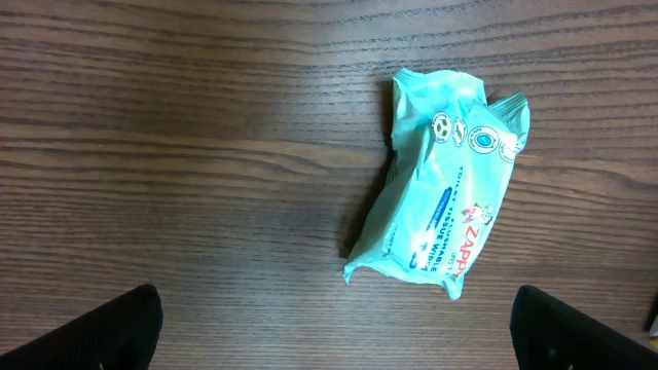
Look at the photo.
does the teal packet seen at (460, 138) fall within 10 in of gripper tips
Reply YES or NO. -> YES
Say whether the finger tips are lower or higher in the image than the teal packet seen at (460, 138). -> lower
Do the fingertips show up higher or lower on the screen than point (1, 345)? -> higher
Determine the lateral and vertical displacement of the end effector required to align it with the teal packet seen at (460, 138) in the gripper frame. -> 2.4 in right / 0.9 in up
